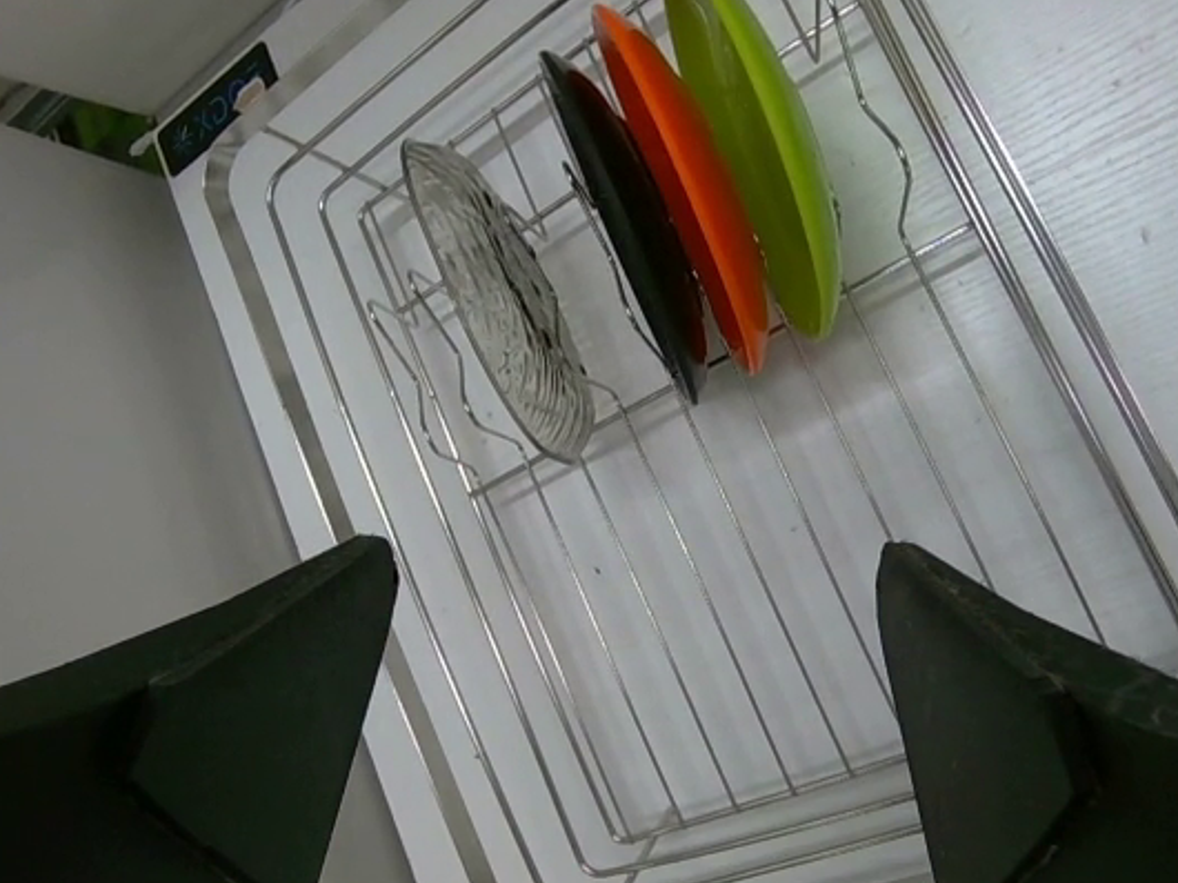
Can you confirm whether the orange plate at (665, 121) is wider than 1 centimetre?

Yes

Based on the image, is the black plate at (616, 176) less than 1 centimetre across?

No

